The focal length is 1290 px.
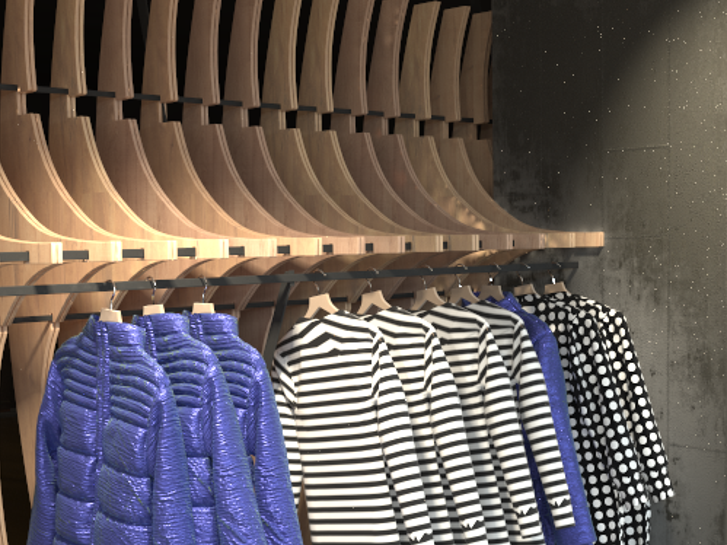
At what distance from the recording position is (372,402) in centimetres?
401

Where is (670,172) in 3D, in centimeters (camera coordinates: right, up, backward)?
(114, 37, -483)

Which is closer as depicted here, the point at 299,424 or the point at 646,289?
the point at 299,424

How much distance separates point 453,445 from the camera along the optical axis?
4058mm

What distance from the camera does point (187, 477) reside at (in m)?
3.52

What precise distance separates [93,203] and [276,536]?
1.32 meters

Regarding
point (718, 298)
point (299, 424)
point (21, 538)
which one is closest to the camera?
point (299, 424)

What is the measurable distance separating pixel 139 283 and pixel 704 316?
7.06 ft

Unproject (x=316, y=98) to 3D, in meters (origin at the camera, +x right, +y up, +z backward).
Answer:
(-0.18, 0.68, -5.10)

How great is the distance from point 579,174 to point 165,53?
5.53 feet

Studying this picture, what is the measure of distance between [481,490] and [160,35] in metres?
1.93

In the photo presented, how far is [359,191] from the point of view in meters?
4.97

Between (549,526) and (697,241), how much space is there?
118 centimetres

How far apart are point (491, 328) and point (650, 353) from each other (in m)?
0.75

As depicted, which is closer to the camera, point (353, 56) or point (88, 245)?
point (88, 245)

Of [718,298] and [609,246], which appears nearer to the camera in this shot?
[718,298]

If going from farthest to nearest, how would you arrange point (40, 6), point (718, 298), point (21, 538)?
point (40, 6) → point (21, 538) → point (718, 298)

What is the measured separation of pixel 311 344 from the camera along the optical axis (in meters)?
4.21

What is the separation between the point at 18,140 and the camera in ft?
13.9

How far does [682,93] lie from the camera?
188 inches

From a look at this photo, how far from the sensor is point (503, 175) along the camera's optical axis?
17.8 ft

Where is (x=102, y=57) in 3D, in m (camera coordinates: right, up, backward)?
(-0.90, 0.74, -4.52)

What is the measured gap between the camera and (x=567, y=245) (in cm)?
492
